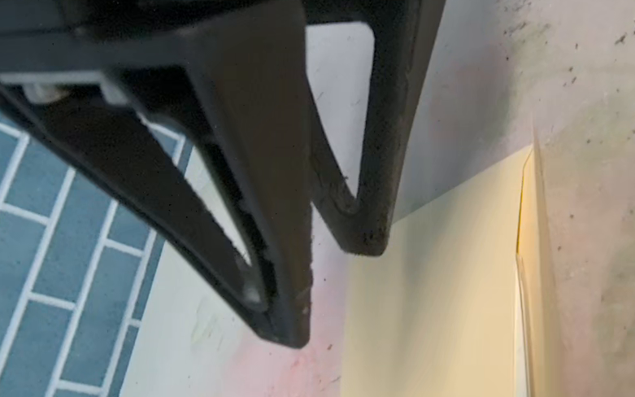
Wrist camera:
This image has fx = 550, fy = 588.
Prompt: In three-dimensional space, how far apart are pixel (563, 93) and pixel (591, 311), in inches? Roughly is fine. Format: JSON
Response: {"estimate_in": 3}

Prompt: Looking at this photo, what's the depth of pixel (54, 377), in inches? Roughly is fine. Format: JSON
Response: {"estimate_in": 21}

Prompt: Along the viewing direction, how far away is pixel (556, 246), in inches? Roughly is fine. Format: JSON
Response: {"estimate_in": 7}

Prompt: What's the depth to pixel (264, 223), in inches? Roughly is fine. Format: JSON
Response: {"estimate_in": 4}

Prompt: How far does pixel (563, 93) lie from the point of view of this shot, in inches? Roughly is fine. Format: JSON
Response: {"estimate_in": 7}

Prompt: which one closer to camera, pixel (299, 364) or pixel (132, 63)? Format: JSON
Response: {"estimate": "pixel (132, 63)"}

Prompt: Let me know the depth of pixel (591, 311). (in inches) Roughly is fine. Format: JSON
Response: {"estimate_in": 6}

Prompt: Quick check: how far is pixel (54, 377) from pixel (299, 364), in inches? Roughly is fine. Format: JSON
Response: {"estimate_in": 13}

